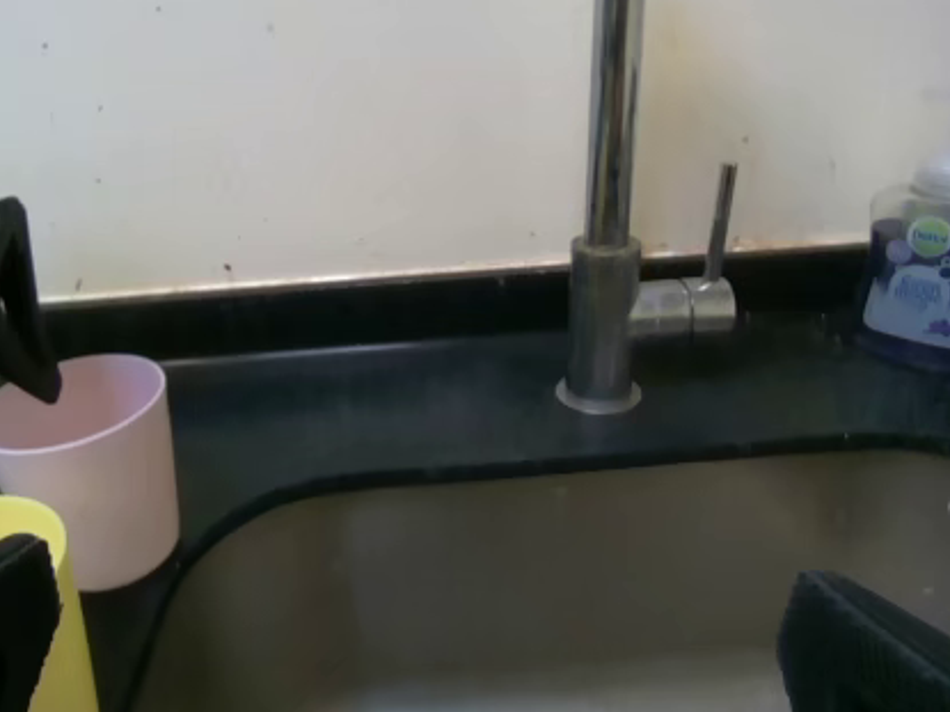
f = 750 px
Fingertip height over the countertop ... 177mm
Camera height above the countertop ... 254mm
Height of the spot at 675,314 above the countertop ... 54mm
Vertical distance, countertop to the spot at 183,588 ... 0mm
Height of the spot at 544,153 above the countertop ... 122mm
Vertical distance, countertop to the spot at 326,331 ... 17mm
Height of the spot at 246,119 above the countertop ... 154mm
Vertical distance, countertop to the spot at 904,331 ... 19mm
